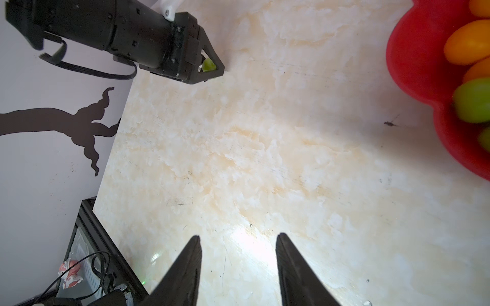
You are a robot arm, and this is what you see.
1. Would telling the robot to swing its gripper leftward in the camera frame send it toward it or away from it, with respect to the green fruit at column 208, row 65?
toward it
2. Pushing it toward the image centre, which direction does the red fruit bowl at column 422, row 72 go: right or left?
left
